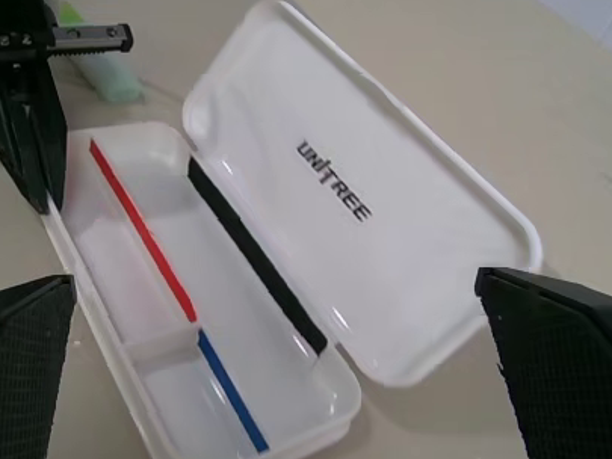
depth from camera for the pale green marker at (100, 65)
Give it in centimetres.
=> Close to 39.3 cm.
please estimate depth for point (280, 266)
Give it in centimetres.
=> Depth: 28.8 cm.
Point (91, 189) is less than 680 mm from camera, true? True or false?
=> true
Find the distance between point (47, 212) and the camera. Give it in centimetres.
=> Somewhere near 27.7 cm.
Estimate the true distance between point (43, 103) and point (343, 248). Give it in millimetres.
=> It's about 164 mm.
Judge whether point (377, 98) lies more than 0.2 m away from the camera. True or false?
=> true
